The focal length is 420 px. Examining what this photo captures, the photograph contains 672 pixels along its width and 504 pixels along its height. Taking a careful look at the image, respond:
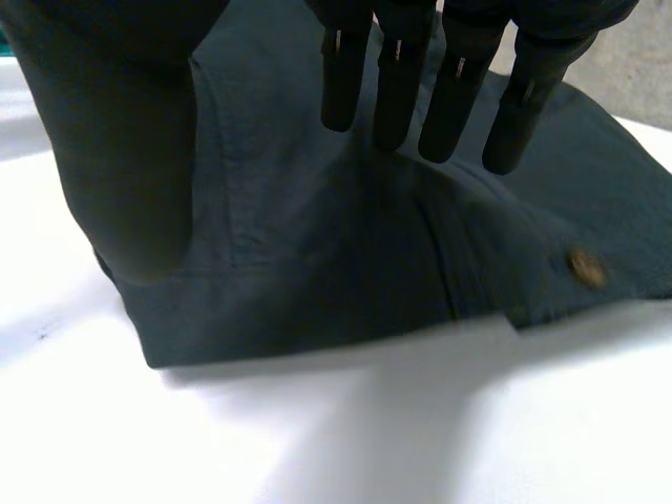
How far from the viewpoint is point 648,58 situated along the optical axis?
59.2 cm

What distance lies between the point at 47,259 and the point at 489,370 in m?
0.227

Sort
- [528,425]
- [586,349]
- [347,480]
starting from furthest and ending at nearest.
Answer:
[586,349] > [528,425] > [347,480]

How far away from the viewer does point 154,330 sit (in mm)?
170

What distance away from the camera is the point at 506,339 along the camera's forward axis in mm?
205

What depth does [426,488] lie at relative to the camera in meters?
0.143

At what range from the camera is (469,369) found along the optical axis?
0.187 meters

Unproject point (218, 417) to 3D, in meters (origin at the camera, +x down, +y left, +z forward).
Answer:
(0.063, 0.043, 0.155)

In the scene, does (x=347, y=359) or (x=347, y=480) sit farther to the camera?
(x=347, y=359)

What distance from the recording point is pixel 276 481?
13.9 centimetres

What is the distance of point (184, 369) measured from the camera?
16.8 cm

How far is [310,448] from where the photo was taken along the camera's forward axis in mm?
149

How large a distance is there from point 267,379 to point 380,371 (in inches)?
1.92

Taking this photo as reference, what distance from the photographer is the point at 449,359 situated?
0.190 metres

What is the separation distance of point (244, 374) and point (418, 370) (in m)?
0.076

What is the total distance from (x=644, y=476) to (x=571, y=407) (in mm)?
31

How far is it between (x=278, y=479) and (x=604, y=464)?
4.88 inches

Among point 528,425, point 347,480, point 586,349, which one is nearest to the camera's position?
point 347,480

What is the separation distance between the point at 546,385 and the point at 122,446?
17.5 centimetres

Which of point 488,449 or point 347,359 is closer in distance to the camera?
point 488,449

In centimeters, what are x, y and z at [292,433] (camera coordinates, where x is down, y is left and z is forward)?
(6.8, 1.5, 15.3)

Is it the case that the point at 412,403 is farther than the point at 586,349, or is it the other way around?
the point at 586,349

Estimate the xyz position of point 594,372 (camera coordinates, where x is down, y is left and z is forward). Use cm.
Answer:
(5.9, -12.5, 19.5)
